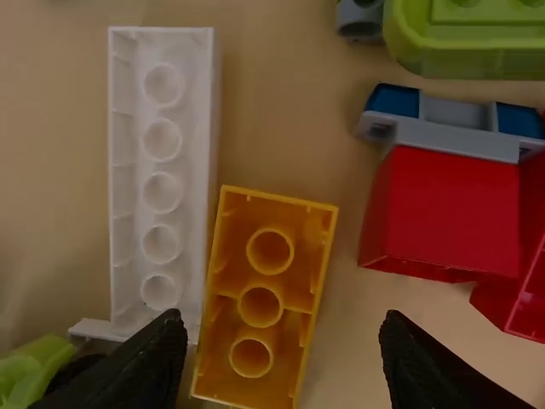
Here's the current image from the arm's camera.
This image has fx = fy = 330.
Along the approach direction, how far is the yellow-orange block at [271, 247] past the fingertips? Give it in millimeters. The remaining forward travel before the fingers are even with the yellow-orange block at [271, 247] is 15 millimeters.
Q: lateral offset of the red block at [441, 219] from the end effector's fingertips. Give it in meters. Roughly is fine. Centering the tool tip on the red block at [441, 219] calls for a sideways translation of 0.04 meters to the right.
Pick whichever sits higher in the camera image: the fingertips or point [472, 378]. In the camera image, the fingertips appear higher than point [472, 378].
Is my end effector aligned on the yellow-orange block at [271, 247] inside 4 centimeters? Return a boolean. true
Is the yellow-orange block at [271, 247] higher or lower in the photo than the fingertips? The yellow-orange block at [271, 247] is higher in the photo.
